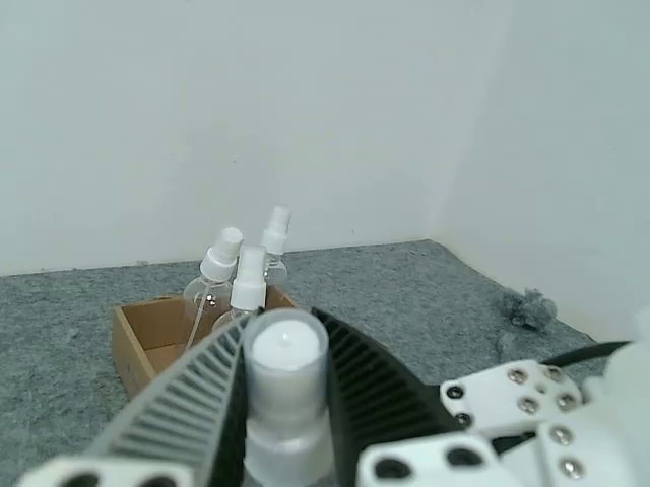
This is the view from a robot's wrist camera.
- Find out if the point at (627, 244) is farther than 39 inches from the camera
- No
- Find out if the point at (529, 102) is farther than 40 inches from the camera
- No
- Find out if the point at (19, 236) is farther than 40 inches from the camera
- No
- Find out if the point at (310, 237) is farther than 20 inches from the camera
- Yes
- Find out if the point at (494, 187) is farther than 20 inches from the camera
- Yes
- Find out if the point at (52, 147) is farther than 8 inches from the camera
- Yes
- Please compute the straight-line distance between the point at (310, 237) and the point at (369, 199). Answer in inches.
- 5 inches
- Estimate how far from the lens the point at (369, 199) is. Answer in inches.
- 31 inches
